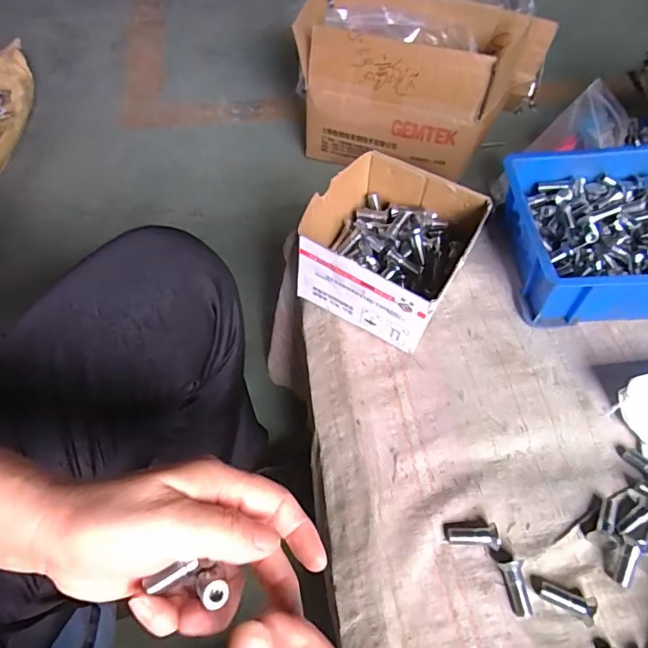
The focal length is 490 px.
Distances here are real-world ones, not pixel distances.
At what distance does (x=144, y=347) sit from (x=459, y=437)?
261mm

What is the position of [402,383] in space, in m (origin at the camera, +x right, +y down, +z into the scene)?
(0.070, 0.053, 0.437)

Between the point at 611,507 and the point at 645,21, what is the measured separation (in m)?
1.77

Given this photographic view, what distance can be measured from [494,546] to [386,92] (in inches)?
33.38

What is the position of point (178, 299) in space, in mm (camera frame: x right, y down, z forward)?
(-108, -18, 363)

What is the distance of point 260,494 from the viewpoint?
0.804 ft

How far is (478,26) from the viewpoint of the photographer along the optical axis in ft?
3.42

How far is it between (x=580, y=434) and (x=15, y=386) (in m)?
0.45

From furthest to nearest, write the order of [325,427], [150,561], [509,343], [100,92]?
[100,92] → [509,343] → [325,427] → [150,561]

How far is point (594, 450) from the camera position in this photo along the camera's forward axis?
417 millimetres

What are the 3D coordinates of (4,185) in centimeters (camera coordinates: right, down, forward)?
(-65.0, -28.2, 99.7)

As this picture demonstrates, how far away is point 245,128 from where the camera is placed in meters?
1.21

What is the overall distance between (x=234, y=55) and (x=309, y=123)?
502 mm

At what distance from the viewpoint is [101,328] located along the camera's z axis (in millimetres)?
347

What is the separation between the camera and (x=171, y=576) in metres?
0.23

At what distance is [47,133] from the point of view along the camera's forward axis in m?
1.15

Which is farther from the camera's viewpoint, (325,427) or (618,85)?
(618,85)

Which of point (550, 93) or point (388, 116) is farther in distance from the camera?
point (550, 93)

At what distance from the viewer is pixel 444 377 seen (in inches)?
17.68

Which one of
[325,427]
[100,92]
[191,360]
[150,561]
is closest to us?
[150,561]

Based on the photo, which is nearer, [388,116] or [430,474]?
[430,474]

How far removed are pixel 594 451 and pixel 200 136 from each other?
1.09 meters

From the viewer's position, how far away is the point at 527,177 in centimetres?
52.1
